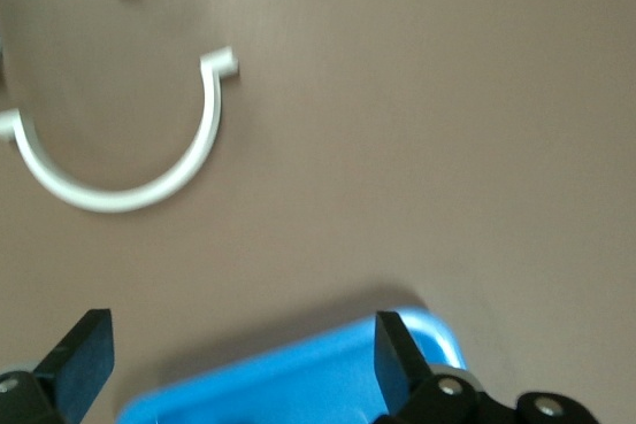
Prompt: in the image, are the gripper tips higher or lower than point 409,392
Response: In the image, the gripper tips appear higher than point 409,392.

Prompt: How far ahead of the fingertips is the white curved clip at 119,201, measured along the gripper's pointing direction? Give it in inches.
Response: Roughly 6.9 inches ahead of the tips.

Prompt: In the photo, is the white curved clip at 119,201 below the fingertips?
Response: No.

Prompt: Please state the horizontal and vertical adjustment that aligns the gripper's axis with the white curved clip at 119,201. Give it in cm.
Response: Move 10.5 centimeters left and 2.1 centimeters up.

